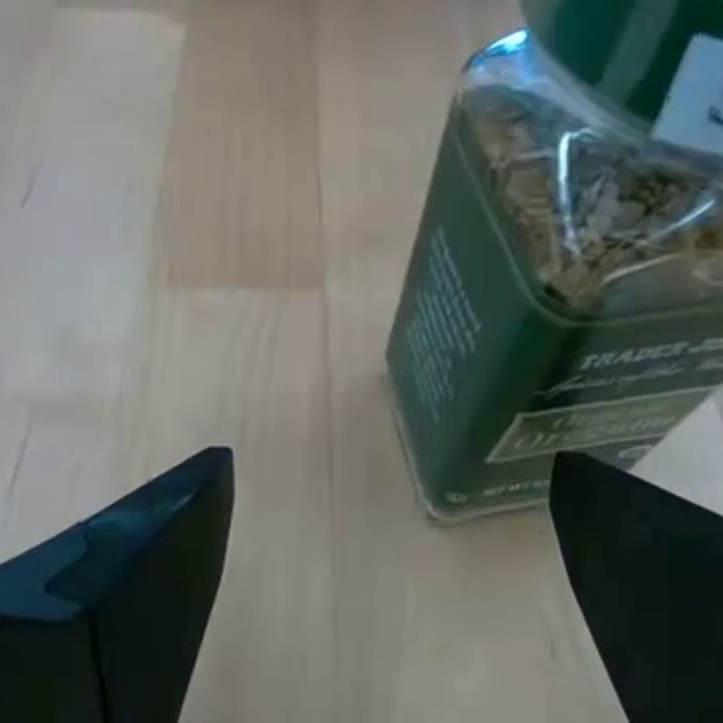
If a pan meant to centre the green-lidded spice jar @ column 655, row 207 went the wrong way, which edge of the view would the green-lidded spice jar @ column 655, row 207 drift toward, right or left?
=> Right.
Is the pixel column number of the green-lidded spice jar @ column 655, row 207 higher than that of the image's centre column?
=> Yes.
